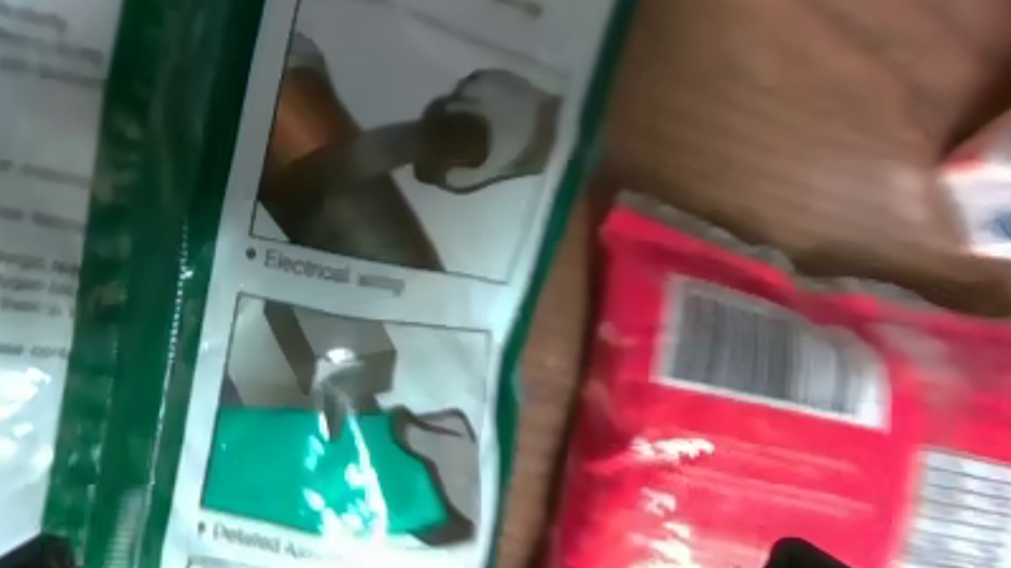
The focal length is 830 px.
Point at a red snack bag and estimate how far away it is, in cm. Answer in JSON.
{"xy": [814, 409], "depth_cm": 14.6}
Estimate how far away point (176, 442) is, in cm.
13.2
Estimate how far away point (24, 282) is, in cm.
12.3
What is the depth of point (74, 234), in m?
0.12
